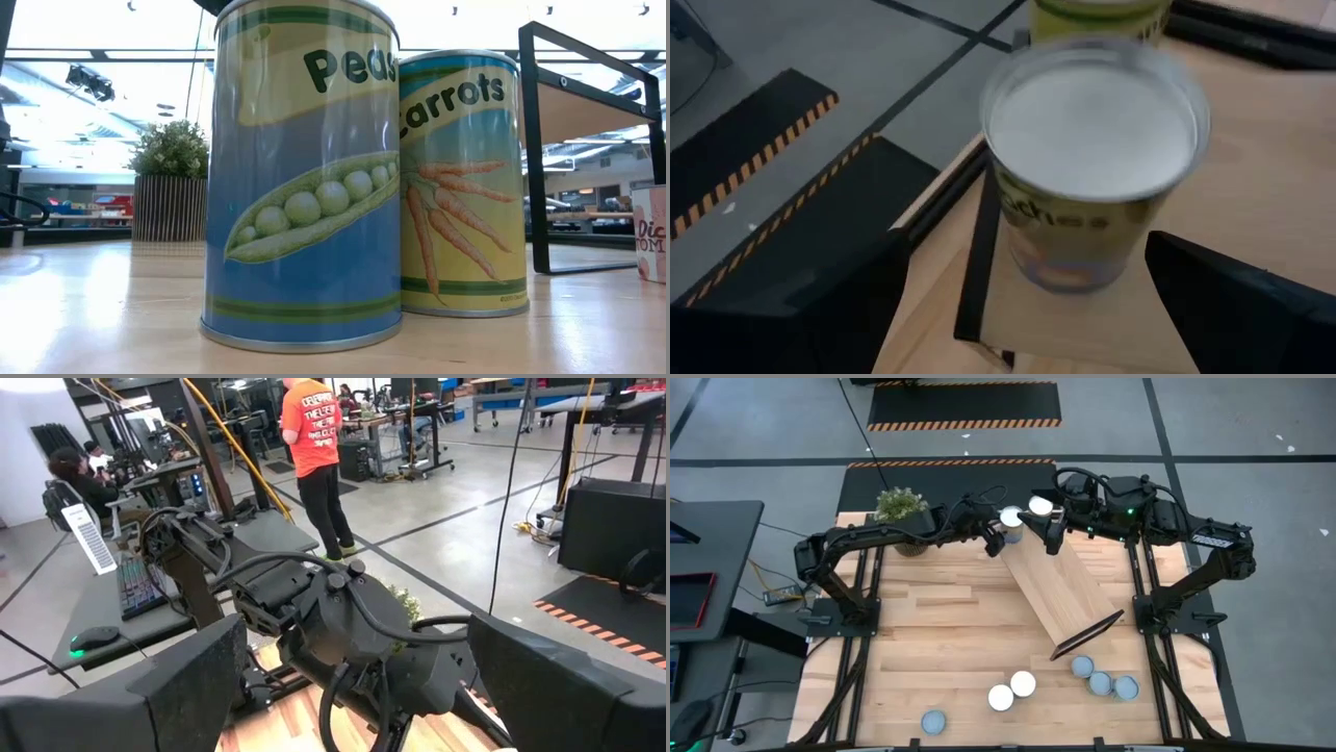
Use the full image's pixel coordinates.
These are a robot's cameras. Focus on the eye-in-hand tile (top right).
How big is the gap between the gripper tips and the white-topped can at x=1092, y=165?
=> approx. 3.5cm
